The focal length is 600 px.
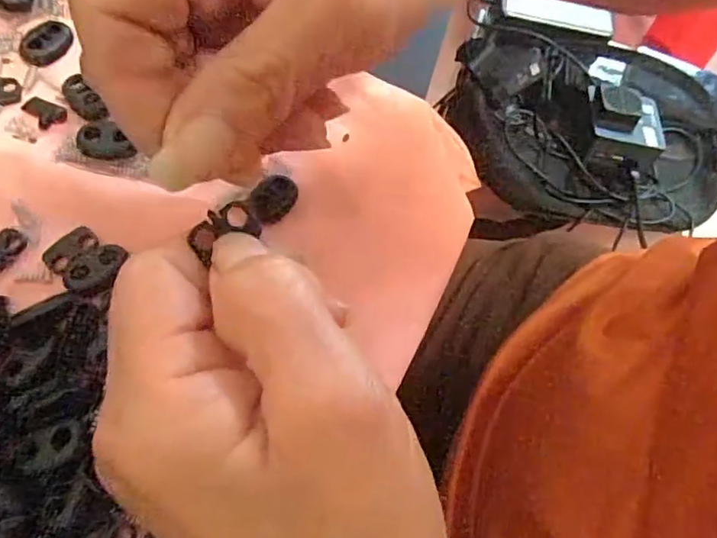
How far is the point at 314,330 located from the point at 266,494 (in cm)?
3.3

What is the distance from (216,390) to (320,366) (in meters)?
0.02

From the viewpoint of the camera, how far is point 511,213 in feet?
1.99

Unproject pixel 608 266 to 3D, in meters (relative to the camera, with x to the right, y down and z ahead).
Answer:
(0.148, -0.001, 0.356)

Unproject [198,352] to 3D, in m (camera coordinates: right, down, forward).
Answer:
(-0.034, 0.018, 0.126)

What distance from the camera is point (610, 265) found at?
356 millimetres

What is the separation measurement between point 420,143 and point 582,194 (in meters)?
0.40

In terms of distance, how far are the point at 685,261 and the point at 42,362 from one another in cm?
30.9

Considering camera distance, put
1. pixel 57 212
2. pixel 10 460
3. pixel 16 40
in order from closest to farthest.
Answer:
1. pixel 10 460
2. pixel 57 212
3. pixel 16 40

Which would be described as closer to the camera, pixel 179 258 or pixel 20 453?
pixel 179 258

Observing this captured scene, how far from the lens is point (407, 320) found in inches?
8.37

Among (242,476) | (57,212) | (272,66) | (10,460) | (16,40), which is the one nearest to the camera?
(242,476)

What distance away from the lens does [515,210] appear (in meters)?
0.60

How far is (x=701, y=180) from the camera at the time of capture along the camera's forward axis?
2.028 ft

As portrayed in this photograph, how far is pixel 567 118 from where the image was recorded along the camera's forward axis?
593mm

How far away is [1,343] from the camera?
178mm

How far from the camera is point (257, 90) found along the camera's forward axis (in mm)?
142

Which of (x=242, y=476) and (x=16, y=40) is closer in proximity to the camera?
(x=242, y=476)

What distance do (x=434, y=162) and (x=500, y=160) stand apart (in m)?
0.38

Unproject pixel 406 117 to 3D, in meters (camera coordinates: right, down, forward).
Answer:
(0.019, -0.061, 0.239)

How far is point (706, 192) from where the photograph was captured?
61.1cm

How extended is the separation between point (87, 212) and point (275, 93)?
100mm

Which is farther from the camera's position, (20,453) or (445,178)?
(445,178)
